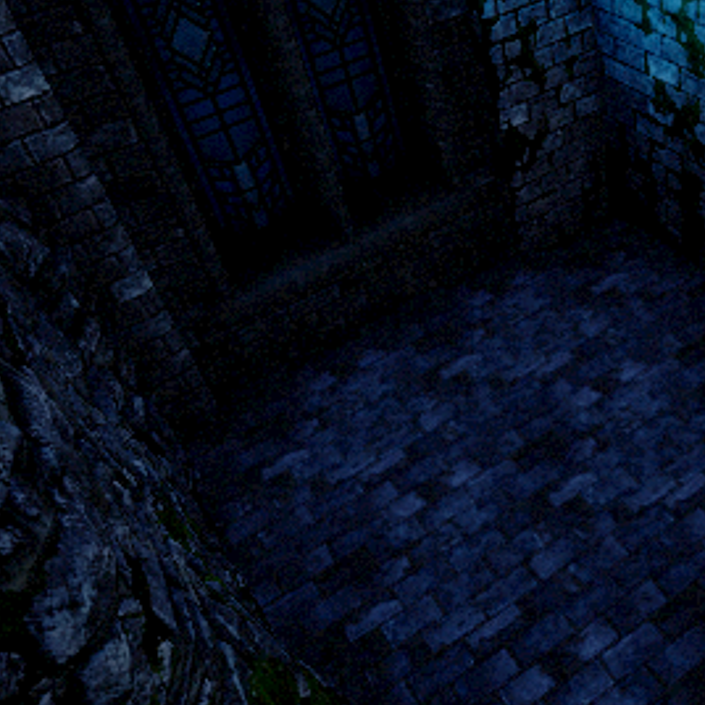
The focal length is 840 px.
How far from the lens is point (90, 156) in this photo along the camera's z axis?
5689 millimetres

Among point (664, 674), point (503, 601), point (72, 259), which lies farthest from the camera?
point (72, 259)

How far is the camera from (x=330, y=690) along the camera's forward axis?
4.75 m

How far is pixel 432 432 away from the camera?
6273 millimetres

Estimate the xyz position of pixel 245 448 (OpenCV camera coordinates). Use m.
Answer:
(-0.71, 0.68, 6.69)

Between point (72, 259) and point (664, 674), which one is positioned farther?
point (72, 259)

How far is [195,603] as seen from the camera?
383 centimetres

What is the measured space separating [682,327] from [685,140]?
1.47m

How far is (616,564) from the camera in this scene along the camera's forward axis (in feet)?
16.7

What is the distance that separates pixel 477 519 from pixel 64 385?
8.75ft

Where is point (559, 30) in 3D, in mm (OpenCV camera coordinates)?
(1614, -2510, 6146)

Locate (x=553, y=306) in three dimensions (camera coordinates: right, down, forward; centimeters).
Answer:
(172, -39, 688)

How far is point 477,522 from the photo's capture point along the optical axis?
5614mm

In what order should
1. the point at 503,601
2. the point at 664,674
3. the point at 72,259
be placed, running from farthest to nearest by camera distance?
the point at 72,259 → the point at 503,601 → the point at 664,674

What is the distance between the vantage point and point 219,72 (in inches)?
238

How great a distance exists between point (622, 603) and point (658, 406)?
60.7 inches

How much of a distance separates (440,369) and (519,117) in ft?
6.94

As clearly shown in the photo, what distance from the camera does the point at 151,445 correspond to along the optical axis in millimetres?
6025

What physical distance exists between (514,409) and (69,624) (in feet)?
12.9

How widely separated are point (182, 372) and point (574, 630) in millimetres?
3322

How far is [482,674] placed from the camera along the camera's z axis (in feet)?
16.1

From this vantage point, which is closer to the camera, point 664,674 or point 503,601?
point 664,674
